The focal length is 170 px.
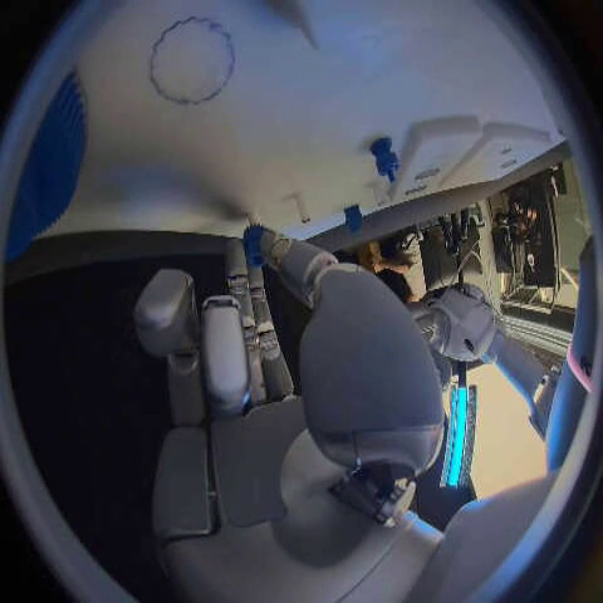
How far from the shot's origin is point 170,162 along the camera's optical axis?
5.1 centimetres

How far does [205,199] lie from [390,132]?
11.5 cm

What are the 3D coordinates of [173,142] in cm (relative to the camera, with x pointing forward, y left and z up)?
(4.4, 4.7, 4.8)

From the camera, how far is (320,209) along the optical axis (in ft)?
0.563

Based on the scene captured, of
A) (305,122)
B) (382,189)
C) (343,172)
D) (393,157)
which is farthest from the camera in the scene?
(382,189)

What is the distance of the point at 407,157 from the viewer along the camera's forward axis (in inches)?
3.63

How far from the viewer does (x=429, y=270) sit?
112.1 centimetres

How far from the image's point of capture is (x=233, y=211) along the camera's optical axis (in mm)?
115

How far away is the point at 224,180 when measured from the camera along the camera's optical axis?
79mm

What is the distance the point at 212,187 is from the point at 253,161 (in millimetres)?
26

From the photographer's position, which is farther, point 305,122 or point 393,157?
point 393,157

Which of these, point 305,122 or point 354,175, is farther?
point 354,175

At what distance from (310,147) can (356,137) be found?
27 mm

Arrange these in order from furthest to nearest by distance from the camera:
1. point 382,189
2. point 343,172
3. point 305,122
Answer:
point 382,189 > point 343,172 > point 305,122

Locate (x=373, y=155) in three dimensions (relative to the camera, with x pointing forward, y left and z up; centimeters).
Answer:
(9.0, -5.1, 7.7)

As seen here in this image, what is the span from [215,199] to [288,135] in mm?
55

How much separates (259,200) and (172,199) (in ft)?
0.199

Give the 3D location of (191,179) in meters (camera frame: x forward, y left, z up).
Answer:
(0.067, 0.052, 0.048)

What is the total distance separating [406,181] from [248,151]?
0.146 m

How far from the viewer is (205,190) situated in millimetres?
79

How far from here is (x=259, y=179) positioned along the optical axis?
9.1 centimetres

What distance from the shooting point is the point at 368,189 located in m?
0.148

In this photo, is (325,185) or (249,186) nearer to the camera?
(249,186)
